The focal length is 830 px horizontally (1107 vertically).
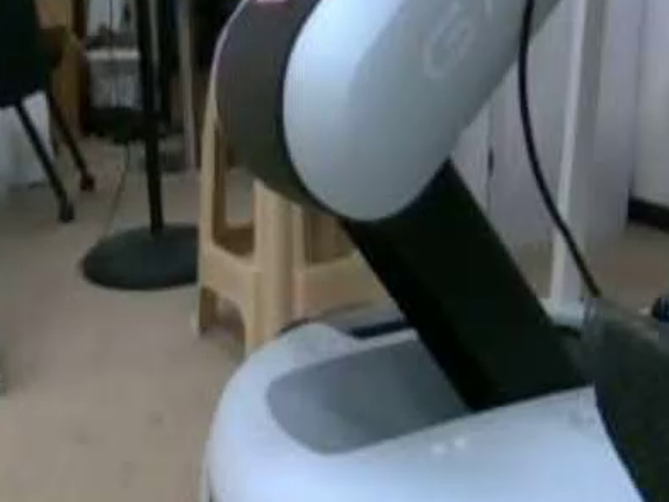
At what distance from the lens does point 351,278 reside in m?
1.500

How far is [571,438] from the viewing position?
70.2 centimetres

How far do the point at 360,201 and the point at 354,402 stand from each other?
0.763ft

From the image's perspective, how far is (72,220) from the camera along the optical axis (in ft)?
8.029

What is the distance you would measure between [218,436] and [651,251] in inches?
57.22

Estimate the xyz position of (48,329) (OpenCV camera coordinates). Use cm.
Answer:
(-60.8, 12.2, 168.3)

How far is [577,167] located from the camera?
1.604m

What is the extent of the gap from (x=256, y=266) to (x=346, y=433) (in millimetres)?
738

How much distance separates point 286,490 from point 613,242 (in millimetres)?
1563

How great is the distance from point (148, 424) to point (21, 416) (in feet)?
0.753

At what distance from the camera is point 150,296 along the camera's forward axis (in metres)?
1.852

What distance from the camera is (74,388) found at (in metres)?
1.432

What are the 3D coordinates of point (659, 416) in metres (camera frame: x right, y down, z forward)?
(0.038, 0.015, 0.106)

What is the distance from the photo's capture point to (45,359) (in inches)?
60.56

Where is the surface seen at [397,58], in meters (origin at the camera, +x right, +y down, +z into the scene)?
(0.039, -0.098, 0.593)

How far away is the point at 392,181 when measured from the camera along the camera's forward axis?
0.620 metres

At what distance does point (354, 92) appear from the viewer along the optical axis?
23.26 inches

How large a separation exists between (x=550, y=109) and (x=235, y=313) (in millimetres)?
784
